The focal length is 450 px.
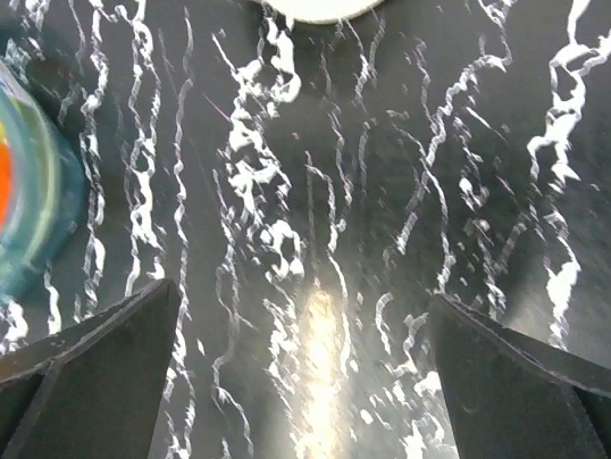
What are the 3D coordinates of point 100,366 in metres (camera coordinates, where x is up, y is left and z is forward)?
(-0.029, 0.044, 0.093)

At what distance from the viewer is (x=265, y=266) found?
1.121ft

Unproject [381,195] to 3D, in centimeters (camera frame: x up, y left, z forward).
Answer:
(2.3, -5.2, 31.1)

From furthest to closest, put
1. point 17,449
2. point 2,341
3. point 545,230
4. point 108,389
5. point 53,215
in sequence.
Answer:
point 2,341 → point 53,215 → point 545,230 → point 108,389 → point 17,449

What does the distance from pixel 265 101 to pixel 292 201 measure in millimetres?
81

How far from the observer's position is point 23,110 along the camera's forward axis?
39.0 centimetres

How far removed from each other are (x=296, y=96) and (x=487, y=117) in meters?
0.136

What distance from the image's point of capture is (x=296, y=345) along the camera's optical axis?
1.082 feet

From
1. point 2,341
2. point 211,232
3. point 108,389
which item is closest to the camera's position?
point 108,389

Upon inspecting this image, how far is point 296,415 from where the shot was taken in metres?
0.328

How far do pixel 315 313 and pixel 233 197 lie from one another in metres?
0.112

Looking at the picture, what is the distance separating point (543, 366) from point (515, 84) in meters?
0.246

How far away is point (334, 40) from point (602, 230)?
0.218 meters

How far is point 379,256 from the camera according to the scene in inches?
12.21

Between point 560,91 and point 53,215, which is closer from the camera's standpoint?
point 560,91

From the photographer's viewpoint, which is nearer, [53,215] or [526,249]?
[526,249]

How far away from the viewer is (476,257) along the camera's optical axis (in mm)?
288

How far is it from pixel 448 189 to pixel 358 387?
0.496ft

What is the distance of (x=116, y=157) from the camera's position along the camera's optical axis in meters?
0.398

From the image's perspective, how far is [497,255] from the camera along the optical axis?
283 mm

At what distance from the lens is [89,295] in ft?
1.331

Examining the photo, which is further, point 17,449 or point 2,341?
point 2,341

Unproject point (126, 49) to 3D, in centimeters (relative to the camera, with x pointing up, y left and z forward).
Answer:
(16.0, 15.9, 39.8)
